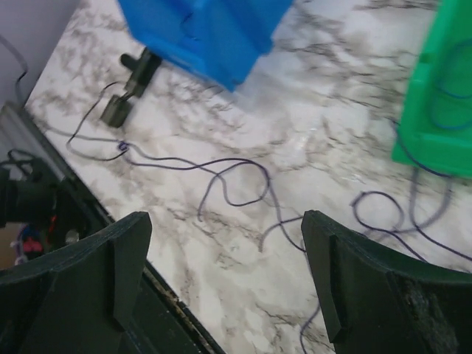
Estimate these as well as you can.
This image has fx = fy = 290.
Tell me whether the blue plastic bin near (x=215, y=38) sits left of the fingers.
yes

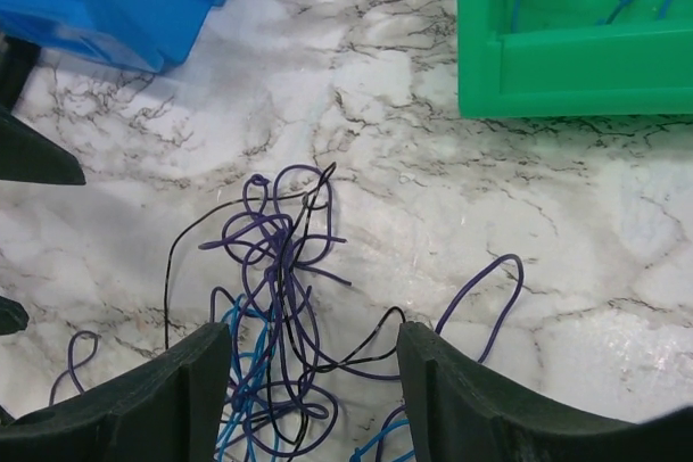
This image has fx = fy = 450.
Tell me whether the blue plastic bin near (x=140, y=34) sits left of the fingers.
yes

